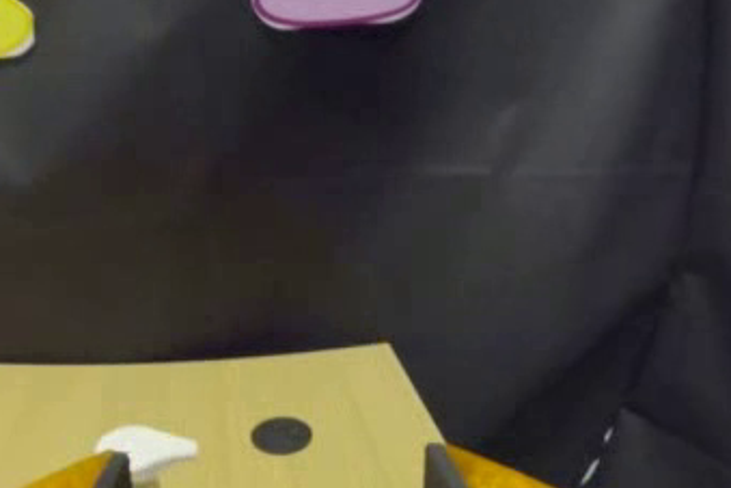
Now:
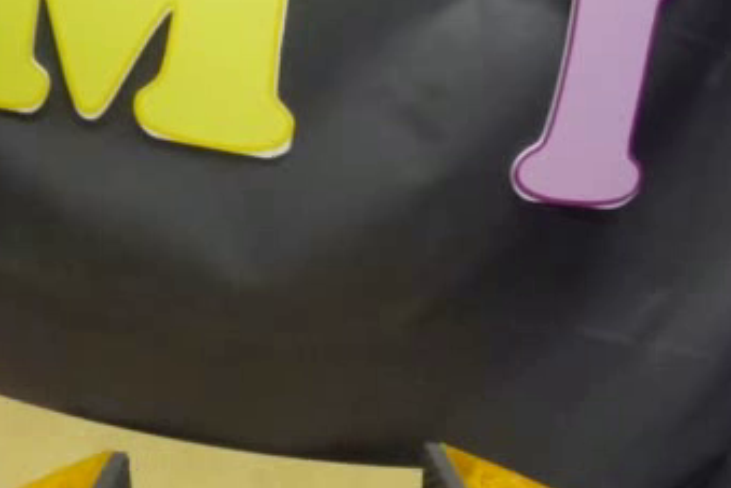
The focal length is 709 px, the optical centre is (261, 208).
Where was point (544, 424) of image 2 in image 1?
[384, 283]
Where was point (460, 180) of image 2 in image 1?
[198, 23]
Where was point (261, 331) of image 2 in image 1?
[56, 238]
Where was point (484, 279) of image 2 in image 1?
[255, 139]
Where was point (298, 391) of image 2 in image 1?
[115, 294]
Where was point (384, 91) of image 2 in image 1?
out of view
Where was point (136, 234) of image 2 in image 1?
out of view
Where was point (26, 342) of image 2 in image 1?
out of view
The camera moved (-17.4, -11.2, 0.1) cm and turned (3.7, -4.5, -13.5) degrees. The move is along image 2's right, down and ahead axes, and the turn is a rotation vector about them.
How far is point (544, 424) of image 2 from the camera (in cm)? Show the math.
Same point in image 1: (384, 283)
Lens distortion: too large to triangulate
Depth by eye ~ 77.7 cm
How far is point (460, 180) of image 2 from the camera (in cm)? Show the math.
Same point in image 1: (198, 23)
Lens distortion: too large to triangulate
Depth by eye ~ 68.6 cm
